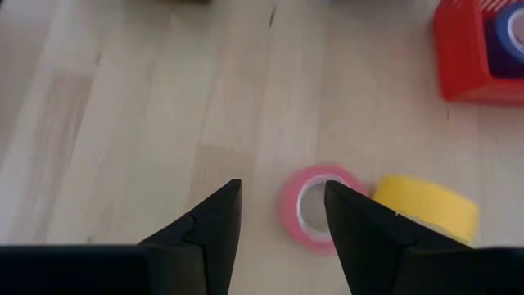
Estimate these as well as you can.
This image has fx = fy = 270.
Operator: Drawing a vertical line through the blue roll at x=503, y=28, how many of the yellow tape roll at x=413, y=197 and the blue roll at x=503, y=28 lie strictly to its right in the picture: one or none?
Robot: none
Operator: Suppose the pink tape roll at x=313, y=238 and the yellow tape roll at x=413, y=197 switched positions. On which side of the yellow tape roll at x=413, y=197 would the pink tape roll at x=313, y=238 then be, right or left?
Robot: right
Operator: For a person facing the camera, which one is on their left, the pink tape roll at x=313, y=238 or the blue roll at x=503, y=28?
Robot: the blue roll
